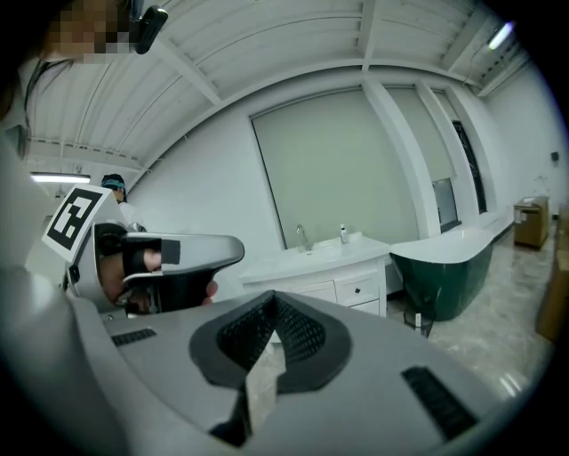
1. How far away from the viewer does the spot at (282, 205) sit?
(1) 1.39 m
(2) 0.30 m
(3) 0.65 m
1
2. please estimate depth for the spot at (382, 187)
(1) 2.03 m
(2) 0.64 m
(3) 1.14 m
3
3. Guess how far the spot at (332, 210) is from the lens.
(1) 2.16 m
(2) 1.28 m
2
